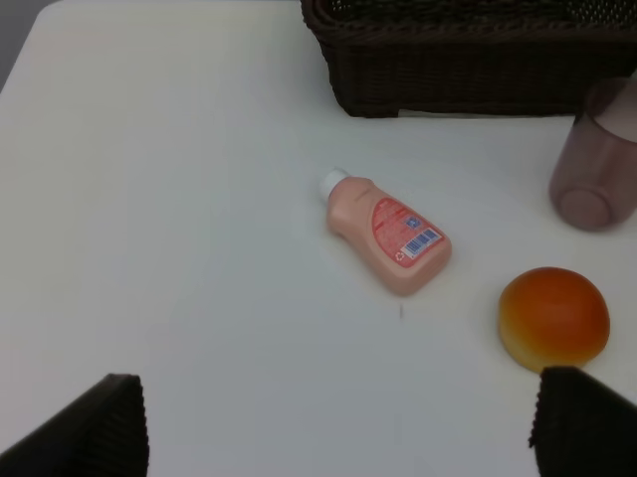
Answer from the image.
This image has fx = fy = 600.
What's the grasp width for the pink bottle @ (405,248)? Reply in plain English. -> Probably around 0.047 m.
